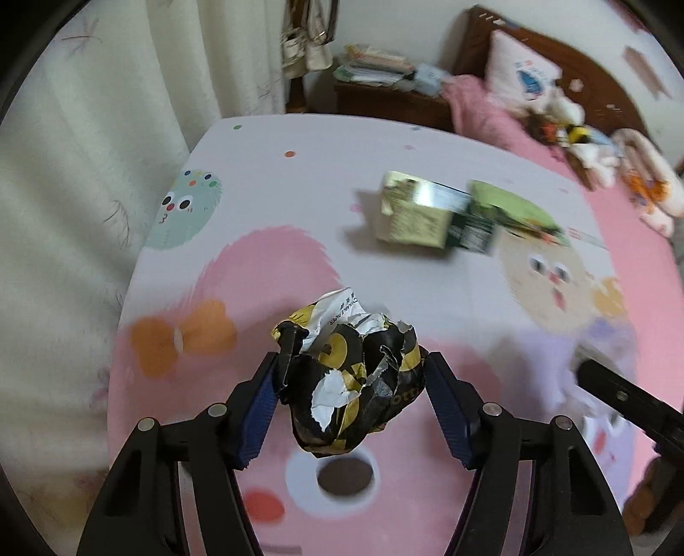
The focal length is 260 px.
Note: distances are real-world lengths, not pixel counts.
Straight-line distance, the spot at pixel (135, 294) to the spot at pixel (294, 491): 226 mm.
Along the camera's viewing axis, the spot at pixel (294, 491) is 150 mm out.
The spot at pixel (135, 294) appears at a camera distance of 194 mm.
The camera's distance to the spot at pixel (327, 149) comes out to 290 mm.
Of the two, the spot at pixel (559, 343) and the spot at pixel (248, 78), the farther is the spot at pixel (248, 78).
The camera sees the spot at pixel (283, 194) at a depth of 253 mm.
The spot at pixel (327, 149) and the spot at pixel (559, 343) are 349 mm apart.
